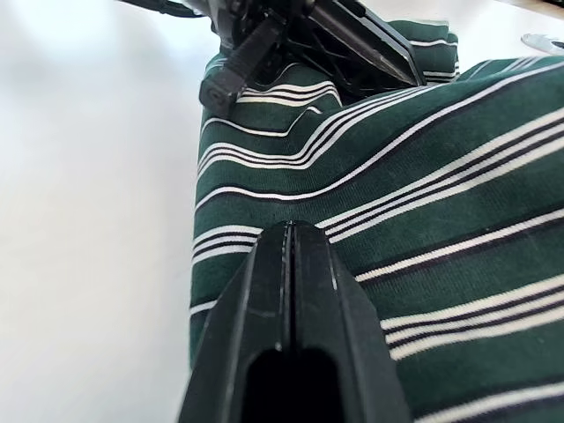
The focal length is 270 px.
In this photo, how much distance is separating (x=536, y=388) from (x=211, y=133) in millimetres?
141

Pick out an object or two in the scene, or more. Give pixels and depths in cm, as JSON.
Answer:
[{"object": "striped cloth", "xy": [441, 176], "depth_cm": 8.7}]

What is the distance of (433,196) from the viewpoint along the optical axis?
0.087m

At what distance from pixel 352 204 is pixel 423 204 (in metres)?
0.023

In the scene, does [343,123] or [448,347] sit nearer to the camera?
[448,347]

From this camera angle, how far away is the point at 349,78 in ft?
0.463

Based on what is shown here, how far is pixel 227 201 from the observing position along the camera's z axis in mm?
104

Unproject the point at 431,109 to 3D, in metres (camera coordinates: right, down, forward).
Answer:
(0.050, -0.038, 0.092)

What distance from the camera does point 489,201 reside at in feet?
0.268

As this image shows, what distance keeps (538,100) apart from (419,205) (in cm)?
4.2

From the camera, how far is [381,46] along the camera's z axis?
0.424ft

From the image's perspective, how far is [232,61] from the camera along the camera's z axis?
120 millimetres

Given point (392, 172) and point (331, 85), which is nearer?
point (392, 172)

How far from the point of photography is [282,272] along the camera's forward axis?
0.064 meters

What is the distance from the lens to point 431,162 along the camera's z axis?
0.291ft

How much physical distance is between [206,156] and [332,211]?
6.2 cm

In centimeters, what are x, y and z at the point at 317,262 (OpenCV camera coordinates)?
(0.8, 1.0, 6.6)

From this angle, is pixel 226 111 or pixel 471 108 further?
pixel 226 111
